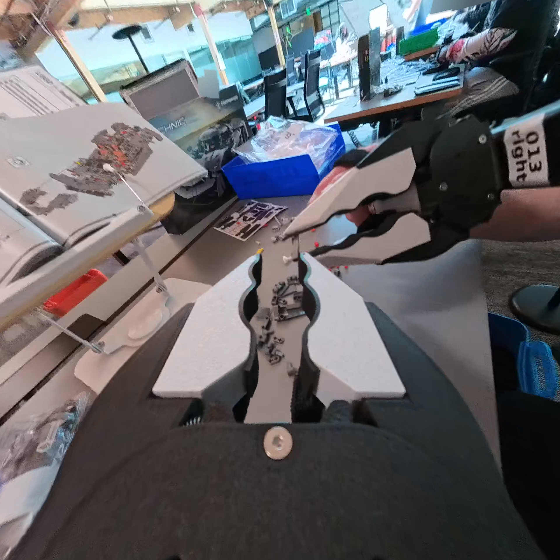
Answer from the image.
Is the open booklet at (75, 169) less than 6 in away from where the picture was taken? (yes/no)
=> no
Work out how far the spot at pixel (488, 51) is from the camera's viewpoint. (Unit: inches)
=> 51.2
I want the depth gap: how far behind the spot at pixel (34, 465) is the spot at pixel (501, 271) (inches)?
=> 34.5
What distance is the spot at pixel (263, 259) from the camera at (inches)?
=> 18.3
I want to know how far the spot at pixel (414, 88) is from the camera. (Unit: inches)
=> 58.0
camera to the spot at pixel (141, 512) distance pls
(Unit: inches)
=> 1.6
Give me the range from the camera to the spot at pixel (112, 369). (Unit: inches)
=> 14.4
